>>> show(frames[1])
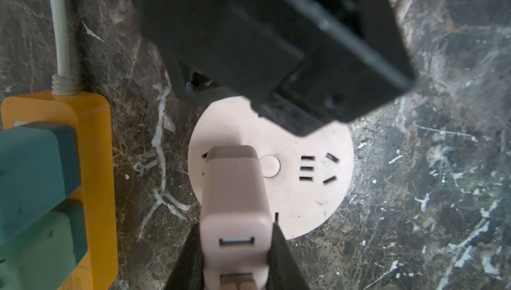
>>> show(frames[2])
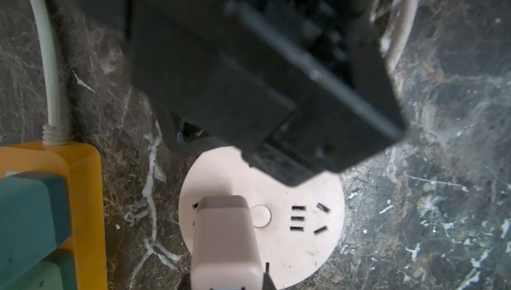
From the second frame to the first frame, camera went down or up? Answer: Down
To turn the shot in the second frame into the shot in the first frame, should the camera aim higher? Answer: No
